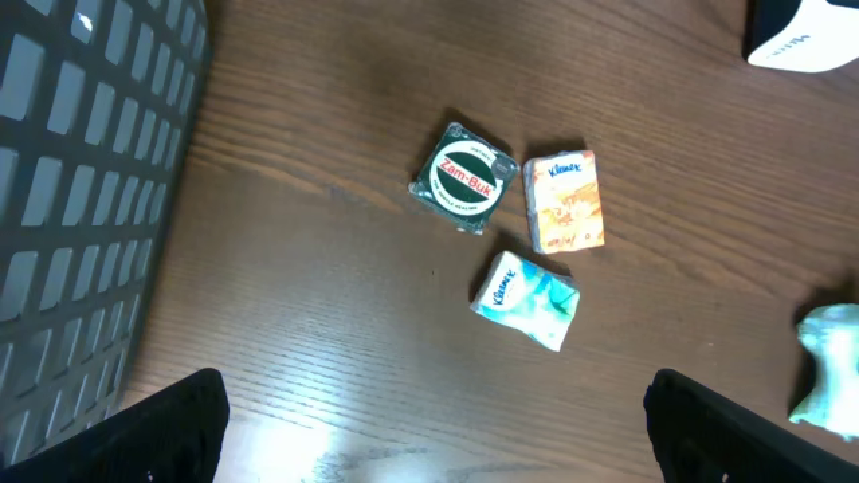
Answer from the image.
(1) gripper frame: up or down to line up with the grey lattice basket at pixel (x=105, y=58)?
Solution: Up.
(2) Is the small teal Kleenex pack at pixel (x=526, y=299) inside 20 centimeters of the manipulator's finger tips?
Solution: Nope.
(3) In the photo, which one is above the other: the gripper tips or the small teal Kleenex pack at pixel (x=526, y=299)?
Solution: The small teal Kleenex pack at pixel (x=526, y=299).
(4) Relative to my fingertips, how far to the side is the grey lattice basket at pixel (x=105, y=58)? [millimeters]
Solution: 135 millimeters left.
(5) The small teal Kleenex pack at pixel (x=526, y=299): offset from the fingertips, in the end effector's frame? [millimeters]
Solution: 70 millimeters right / 108 millimeters down / 200 millimeters forward.
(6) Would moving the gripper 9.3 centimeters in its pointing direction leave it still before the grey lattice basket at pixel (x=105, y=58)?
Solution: Yep.
